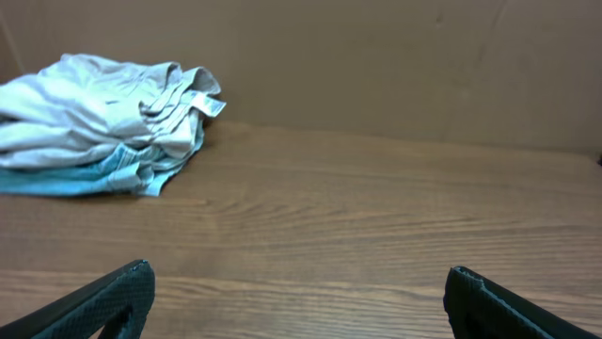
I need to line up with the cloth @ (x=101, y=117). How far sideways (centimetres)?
left by 24.3

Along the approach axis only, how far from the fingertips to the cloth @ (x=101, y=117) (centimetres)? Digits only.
28.4

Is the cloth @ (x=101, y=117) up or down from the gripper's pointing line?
down

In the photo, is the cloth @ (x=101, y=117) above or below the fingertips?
above

